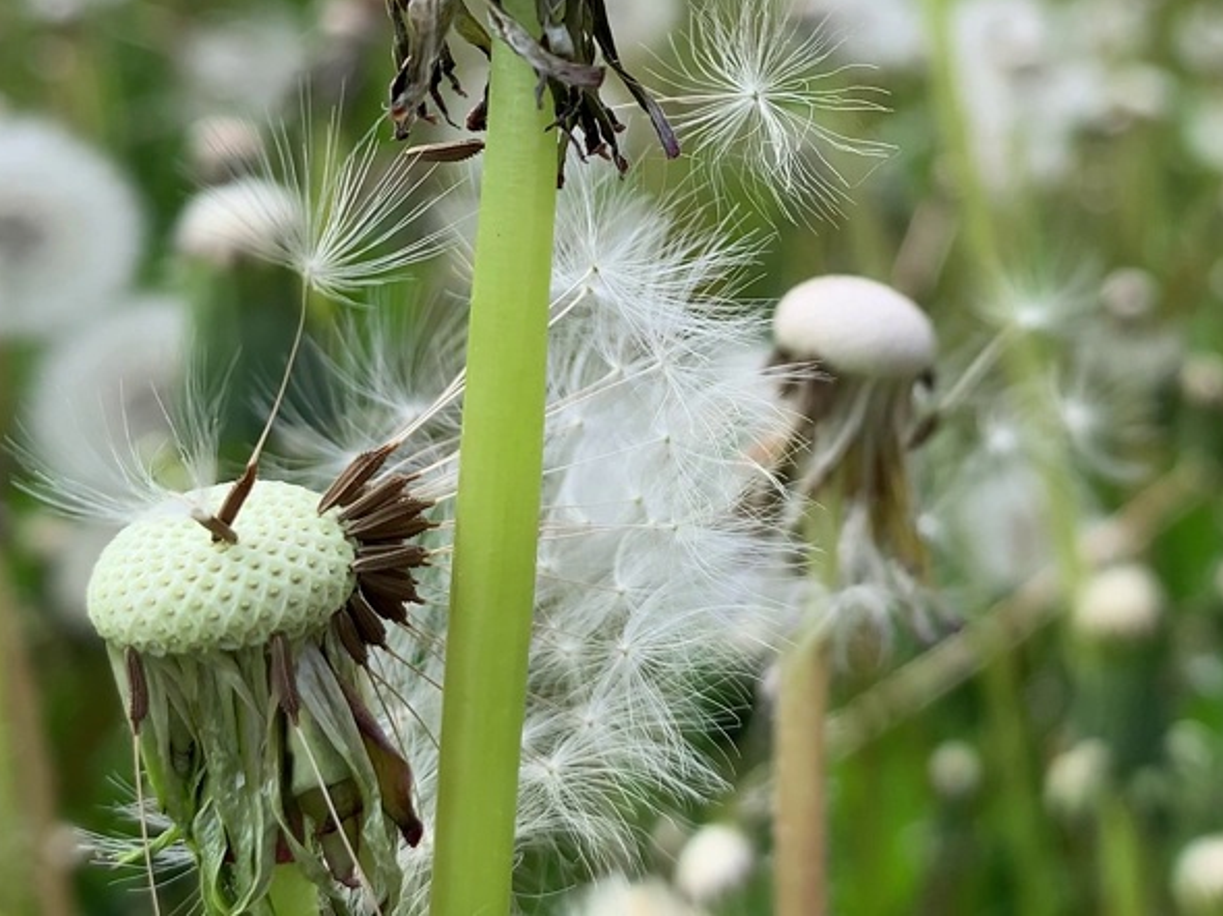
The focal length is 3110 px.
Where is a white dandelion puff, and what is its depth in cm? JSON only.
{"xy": [11, 229], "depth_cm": 51.1}
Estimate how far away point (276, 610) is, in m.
0.206
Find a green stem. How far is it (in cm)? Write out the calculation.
Position in the image: (807, 747)
Endpoints: (797, 912), (817, 502)
Apparent span = sqrt((817 - 797)**2 + (912 - 502)**2) = 410 px
Physical span ~ 3.5 cm
Depth = focal length * physical span / apparent span = 3110 * 3.5 / 410 = 26.5 cm
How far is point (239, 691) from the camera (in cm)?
21.0
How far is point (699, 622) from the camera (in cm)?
25.1
